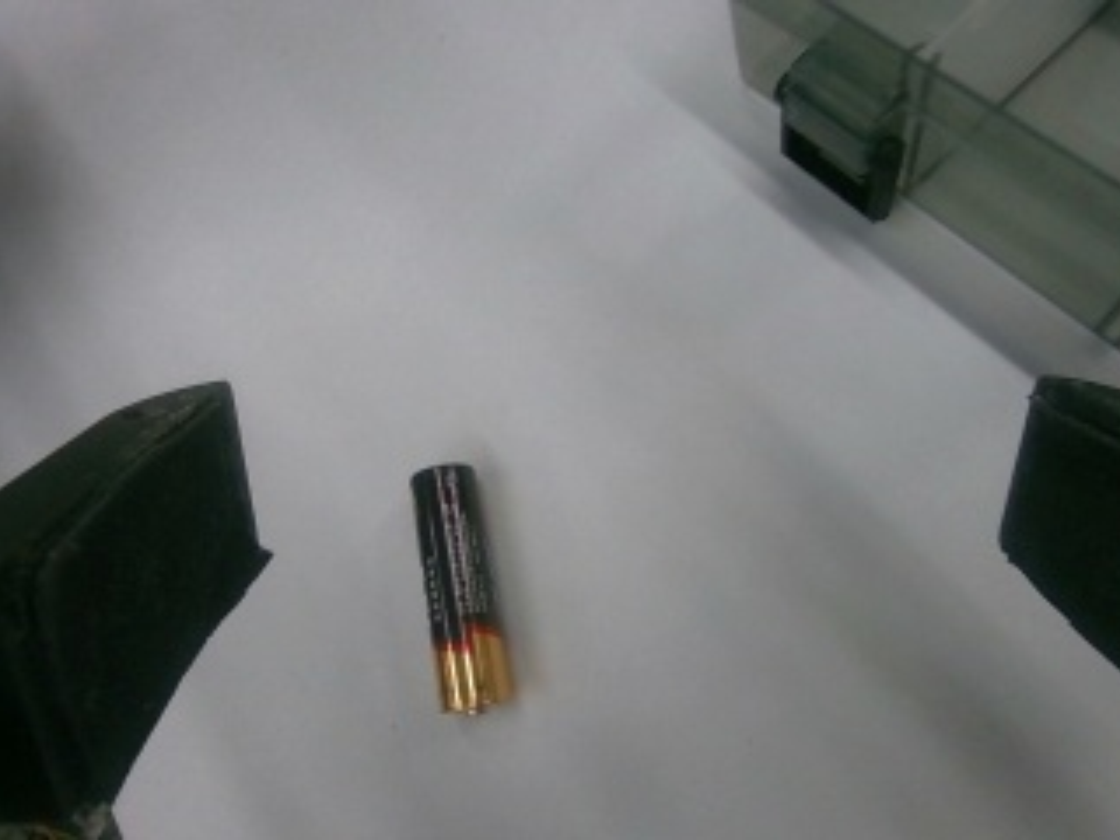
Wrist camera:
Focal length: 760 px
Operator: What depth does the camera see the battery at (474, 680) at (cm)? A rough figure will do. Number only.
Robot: 15
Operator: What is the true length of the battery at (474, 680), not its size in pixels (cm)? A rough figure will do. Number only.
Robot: 5
